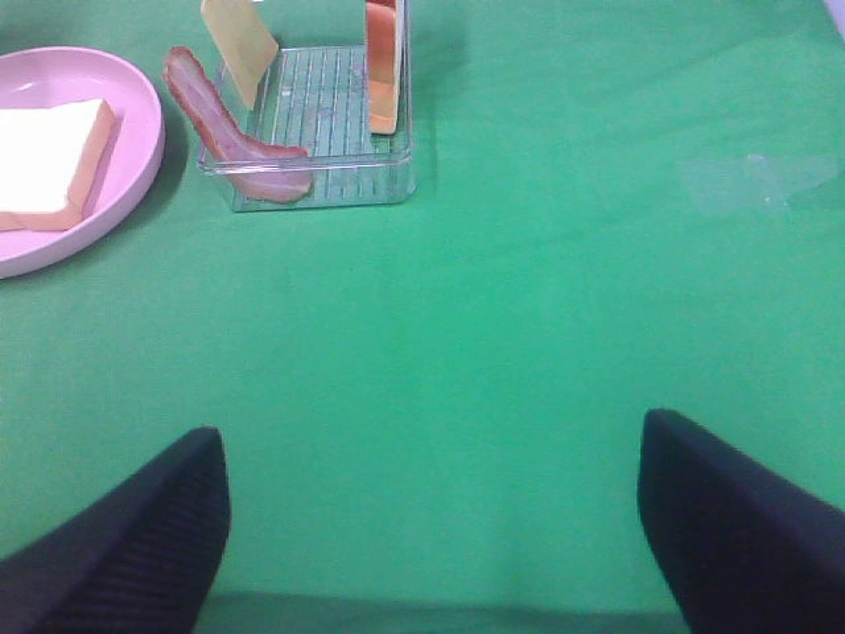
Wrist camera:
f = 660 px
> If the gripper moves 100 mm in the direction it points, is it still short of the bacon strip at x=194, y=93, or not? Write 1 for yes and 0 for no.
1
> What's the spacing between the jaw tips and the yellow cheese slice at x=247, y=46? Roughly is fine.
The fingertips are 434 mm from the yellow cheese slice at x=247, y=46.
> To center the bacon strip at x=194, y=93 on the gripper's axis, what sideways and vertical motion is required? Roughly is fine.
The offset is 127 mm left and 42 mm up.
